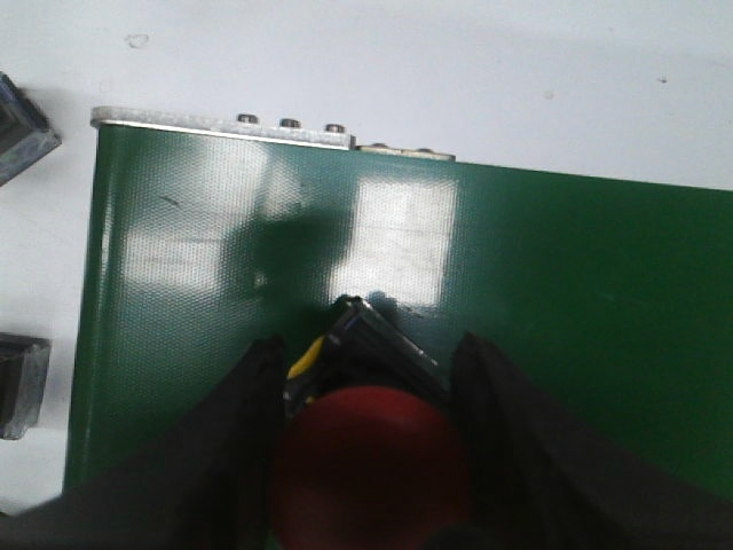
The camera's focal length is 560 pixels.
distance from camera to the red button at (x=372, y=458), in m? ~0.105 m
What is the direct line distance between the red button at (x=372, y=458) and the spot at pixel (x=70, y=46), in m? ~0.217 m
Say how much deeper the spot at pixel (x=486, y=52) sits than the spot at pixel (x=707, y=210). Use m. ~0.065 m
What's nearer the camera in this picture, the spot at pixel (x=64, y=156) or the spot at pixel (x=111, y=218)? The spot at pixel (x=111, y=218)
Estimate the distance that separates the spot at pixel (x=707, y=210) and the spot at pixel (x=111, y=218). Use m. ~0.191 m
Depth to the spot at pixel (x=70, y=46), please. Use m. ~0.235 m
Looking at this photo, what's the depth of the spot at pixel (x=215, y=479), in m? ~0.074 m
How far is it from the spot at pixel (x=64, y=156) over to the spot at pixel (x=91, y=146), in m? ~0.011 m
